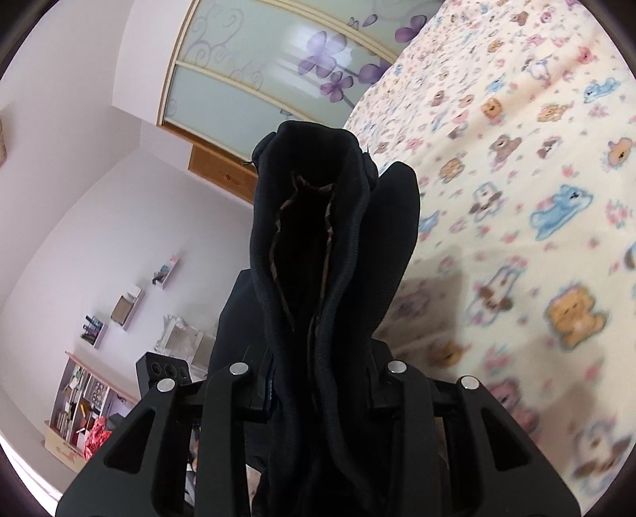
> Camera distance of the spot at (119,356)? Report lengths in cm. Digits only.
168.9
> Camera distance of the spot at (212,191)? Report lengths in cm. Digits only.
330.1
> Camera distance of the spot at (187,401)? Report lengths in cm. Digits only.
6.5
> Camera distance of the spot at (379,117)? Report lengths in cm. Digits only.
66.5
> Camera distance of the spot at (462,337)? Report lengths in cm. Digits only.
13.7
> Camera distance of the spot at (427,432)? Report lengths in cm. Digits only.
4.8
